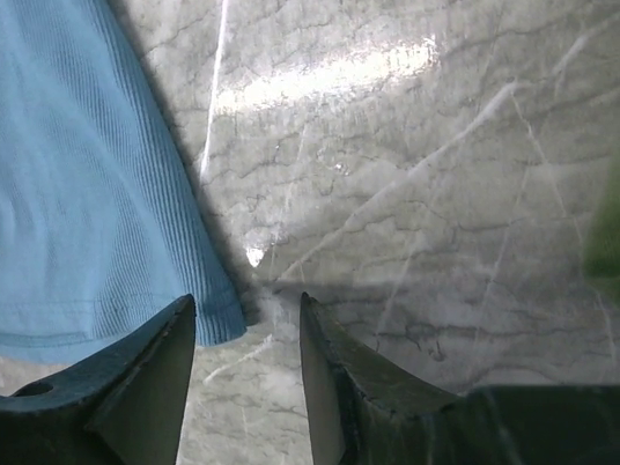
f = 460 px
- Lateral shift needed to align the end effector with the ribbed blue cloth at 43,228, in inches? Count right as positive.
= -4.0
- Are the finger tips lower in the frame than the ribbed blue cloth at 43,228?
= yes
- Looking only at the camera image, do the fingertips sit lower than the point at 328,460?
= no
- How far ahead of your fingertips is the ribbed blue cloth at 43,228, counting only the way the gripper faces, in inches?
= 2.6
